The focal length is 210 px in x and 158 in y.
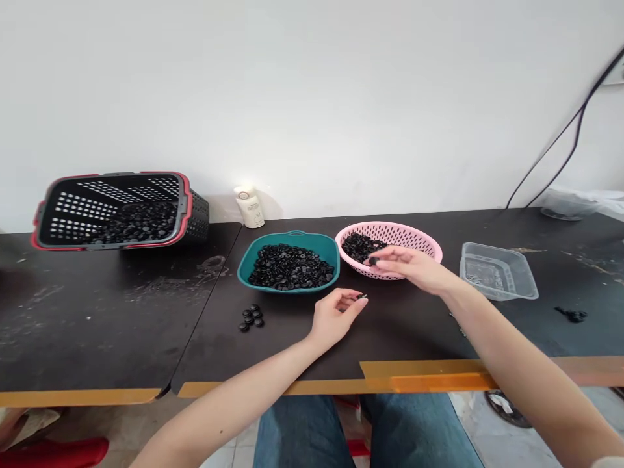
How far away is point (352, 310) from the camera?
348 mm

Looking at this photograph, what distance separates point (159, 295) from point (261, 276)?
0.253 meters

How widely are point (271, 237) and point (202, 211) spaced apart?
10.44 inches

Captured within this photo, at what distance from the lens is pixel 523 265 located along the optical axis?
0.468m

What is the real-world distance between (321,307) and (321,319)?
0.023 meters

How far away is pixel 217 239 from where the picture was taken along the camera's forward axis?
647mm

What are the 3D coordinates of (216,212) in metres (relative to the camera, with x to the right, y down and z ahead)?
(-0.340, -0.103, 0.717)

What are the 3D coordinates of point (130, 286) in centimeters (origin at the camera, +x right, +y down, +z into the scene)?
(-45.9, 17.6, 50.0)

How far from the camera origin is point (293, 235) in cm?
54.2

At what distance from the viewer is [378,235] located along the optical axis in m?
0.605

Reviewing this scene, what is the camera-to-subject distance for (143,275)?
1.738 ft

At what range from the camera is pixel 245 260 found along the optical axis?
466 mm

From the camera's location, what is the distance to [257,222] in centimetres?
68.9

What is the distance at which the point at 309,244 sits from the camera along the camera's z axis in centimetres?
55.9

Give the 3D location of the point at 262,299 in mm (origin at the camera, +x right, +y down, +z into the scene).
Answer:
(-112, 196, 460)
